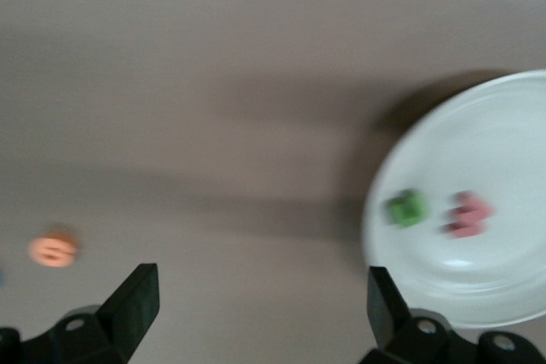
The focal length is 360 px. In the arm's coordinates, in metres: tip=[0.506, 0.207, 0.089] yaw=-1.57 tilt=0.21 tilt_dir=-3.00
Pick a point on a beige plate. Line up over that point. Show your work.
Beige plate: at (526, 134)
Where the gripper would land: (268, 185)
Gap right in the picture ≈ 0.177 m
Gap up in the picture ≈ 0.037 m
Picture right, in the arm's axes = (cos(yaw), sin(yaw)) = (cos(-1.57), sin(-1.57)) = (0.001, -1.000)
Picture up, in the arm's axes = (-sin(yaw), cos(yaw)) = (1.000, 0.001)
Move = gap right · picture right + gap up · picture up = 0.177 · (0.001, -1.000) + 0.037 · (1.000, 0.001) = (0.037, -0.177) m
Goal = tip + move = (0.506, 0.207) + (0.037, -0.177) = (0.543, 0.030) m
Length of the move = √(0.037² + (-0.177)²) = 0.181 m
Lined up before moving (within 0.02 m)? 0.181 ≥ 0.02, so no
